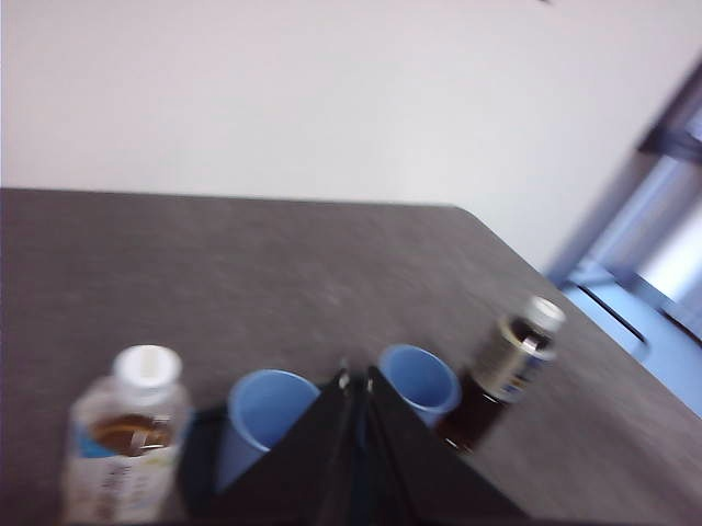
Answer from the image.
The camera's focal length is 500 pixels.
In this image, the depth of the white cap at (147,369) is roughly twenty-seven centimetres.
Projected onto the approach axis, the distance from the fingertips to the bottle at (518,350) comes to thirty-three centimetres.
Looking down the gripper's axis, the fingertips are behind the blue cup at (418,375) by thirty-six centimetres.
